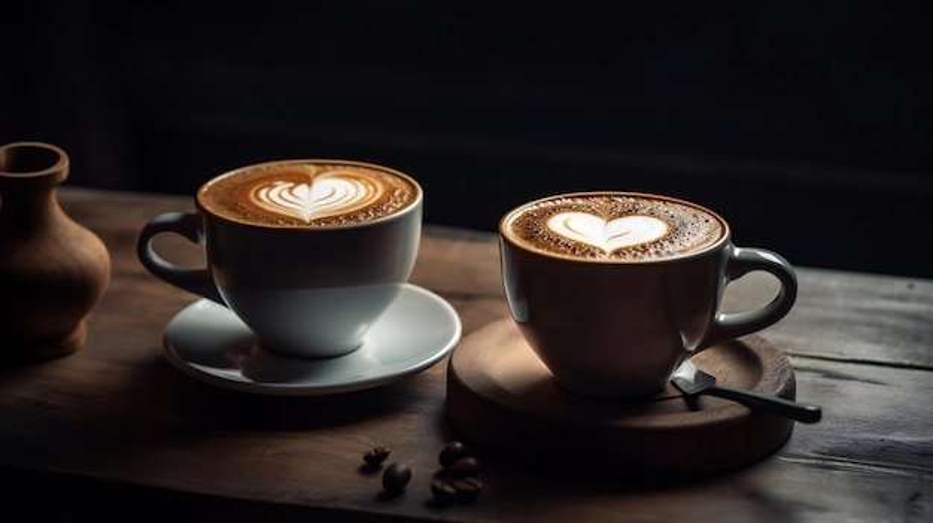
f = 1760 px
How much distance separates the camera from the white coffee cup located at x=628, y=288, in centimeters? 73.0 centimeters
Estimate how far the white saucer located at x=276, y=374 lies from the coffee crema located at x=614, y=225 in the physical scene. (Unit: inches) 6.7 inches
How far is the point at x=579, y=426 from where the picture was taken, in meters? 0.738 meters
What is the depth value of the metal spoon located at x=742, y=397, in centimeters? 75.6 centimeters
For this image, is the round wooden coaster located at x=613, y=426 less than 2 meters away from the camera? Yes
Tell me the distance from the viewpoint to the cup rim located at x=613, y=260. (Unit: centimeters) 73.4 centimeters
